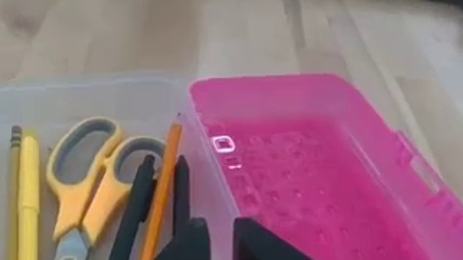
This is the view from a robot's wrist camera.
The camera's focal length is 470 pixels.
If the hand keeps moving straight where it points, how far until the fingertips are level with the yellow pencil at (25, 217)?
1: 6 cm
2: 9 cm
3: 13 cm
4: 4 cm

3: 13 cm

Looking at the image, does the yellow pencil at (25, 217) sit to the right of the end effector?
1: Yes
2: No

2: No

